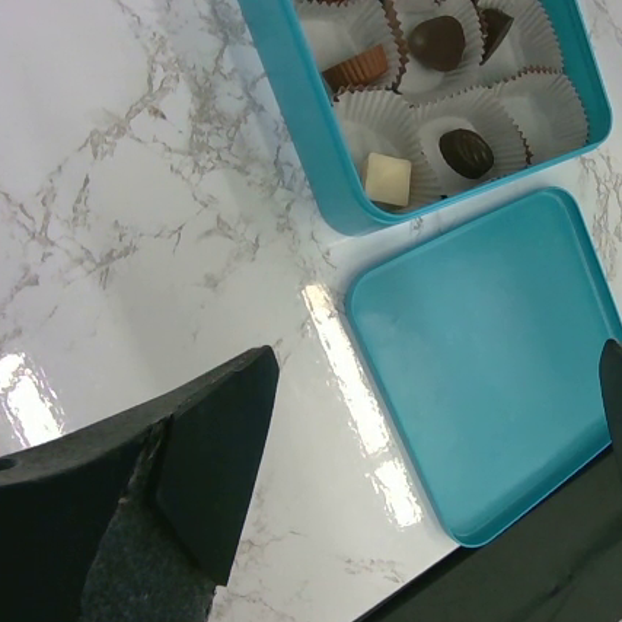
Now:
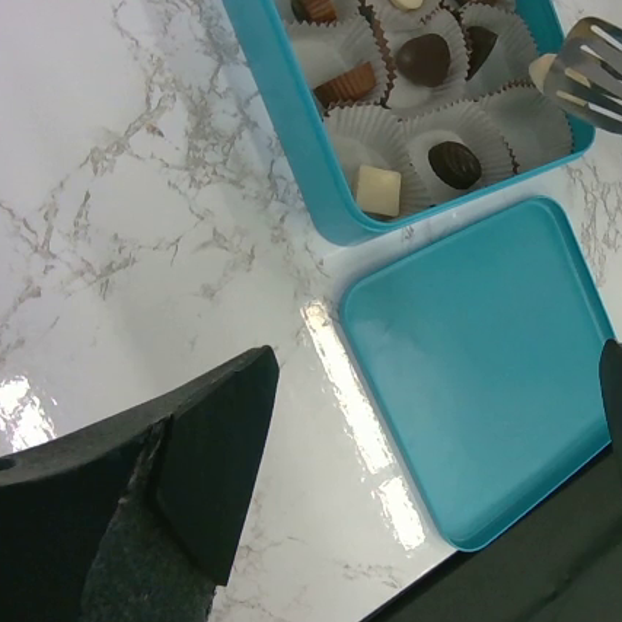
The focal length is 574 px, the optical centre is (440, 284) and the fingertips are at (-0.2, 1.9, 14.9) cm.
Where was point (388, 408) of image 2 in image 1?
[393, 402]
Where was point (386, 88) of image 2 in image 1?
[398, 72]
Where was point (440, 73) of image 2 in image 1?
[454, 57]
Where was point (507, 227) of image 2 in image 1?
[518, 219]
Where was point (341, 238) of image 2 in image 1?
[348, 228]
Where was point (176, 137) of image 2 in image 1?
[180, 120]
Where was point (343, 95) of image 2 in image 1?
[353, 79]
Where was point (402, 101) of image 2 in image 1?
[414, 86]
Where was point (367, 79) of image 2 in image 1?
[379, 62]
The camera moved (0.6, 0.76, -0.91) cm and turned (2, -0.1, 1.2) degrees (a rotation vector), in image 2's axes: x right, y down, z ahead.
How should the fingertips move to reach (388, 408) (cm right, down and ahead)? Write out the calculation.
Match in image 1: (393, 402)
Lens distortion: small
Corrected for the turn = (393, 402) rotated by (-2, 0.1, -1.2) degrees = (396, 424)
Disparity in y = 424 - 408 = 16 px
Pixels from centre = 424 - 284 = 140 px
Depth = (focal length * move down - pixels from centre * move ahead) / disparity = (574 * 0.76 - 140 * (-0.91)) / 16 = (436.24 - (-127.4)) / 16 = 563.64 / 16 = 35.2 cm
Right of the camera = (x - centre x) * depth / focal length = (388 - 440) * 35.2 / 574 = -3.2 cm
Down from the camera = (y - centre y) * depth / focal length = (408 - 284) * 35.2 / 574 = 7.6 cm
Offset = (right, down, depth) - fingertips = (-3.2, 7.6, 35.2) - (-0.2, 1.9, 14.9) = (-3.0, 5.7, 20.3) cm
Between the fingers? no
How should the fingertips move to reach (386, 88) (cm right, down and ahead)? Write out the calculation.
Match in image 1: (398, 72)
Lens distortion: small
Corrected for the turn = (398, 72) rotated by (-2, 0.1, -1.2) degrees = (395, 95)
Disparity in x = 395 - 386 = 9 px, too small to triangulate
Estimated depth ≈ 33.2 cm
Right of the camera ≈ -3.2 cm
Down from the camera ≈ -11.5 cm
Offset = (right, down, depth) - fingertips = (-3.2, -11.5, 33.2) - (-0.2, 1.9, 14.9) = (-3.0, -13.4, 18.3) cm
Between the fingers? no
